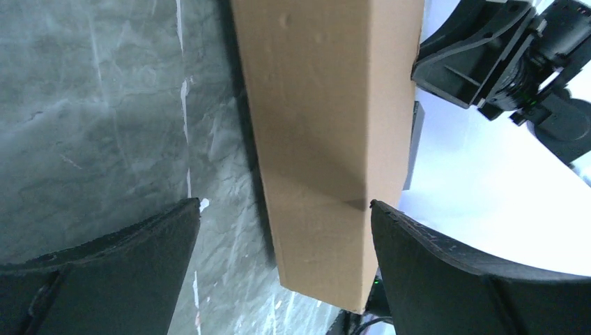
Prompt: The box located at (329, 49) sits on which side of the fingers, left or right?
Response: Right

